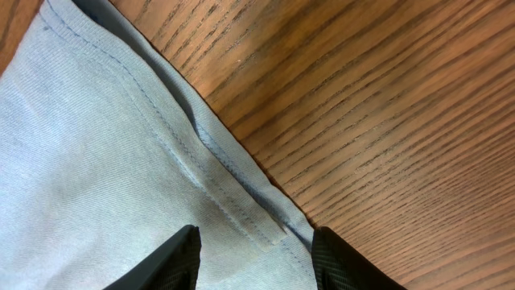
the blue cloth at <125, 165> left/right of gripper: left
the blue cloth at <125, 165> depth along approach from the jaw tips: 2 in
